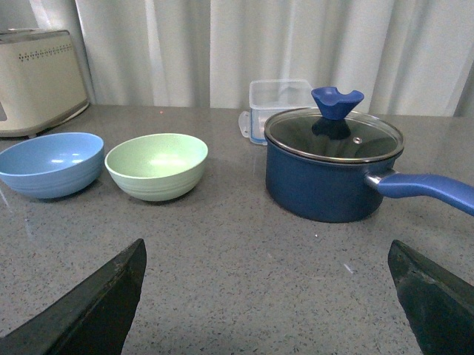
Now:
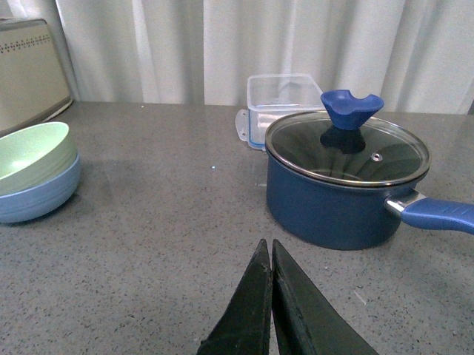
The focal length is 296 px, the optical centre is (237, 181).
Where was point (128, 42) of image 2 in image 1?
[141, 50]
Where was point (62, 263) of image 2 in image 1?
[90, 231]
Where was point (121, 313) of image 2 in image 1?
hidden
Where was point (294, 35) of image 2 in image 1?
[292, 44]
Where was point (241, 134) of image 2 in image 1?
[244, 131]
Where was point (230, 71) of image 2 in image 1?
[234, 77]
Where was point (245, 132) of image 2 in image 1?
[247, 130]
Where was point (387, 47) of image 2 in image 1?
[377, 55]
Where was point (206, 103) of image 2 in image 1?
[211, 106]
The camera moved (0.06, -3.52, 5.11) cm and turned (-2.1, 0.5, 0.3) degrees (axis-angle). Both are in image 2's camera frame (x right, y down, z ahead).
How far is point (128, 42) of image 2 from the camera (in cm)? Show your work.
In image 1: (141, 50)
Lens distortion: small
Without the rotation = (141, 50) rotated by (2.1, -0.5, -0.3) degrees = (136, 37)
Disparity in x = 136 - 128 = 8 px, too small to triangulate
Estimated depth ≈ 64.0 cm
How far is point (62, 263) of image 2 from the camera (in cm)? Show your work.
In image 1: (90, 231)
Lens distortion: small
Without the rotation = (90, 231) rotated by (2.1, -0.5, -0.3) degrees = (88, 221)
Disparity in y = 221 - 263 = -42 px
Pixels from centre = 221 - 181 = 40 px
Depth = (focal length × move down - pixels from centre × move ahead) / disparity = (296 × (-3.52) - 40 × 5.11) / (-42) = (-1041.92 - 204.4) / (-42) = -1246.32 / (-42) = 29.7 cm
